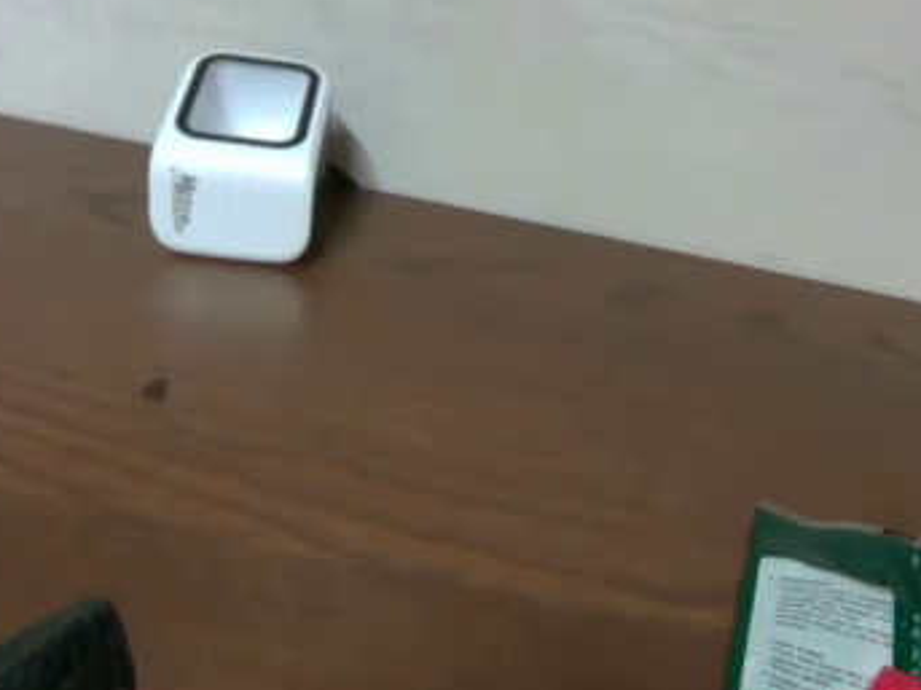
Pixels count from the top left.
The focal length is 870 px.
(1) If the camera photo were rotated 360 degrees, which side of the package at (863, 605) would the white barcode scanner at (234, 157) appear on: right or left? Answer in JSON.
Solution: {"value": "left"}
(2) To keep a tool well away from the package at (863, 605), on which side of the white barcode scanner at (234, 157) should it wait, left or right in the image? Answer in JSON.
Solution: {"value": "left"}
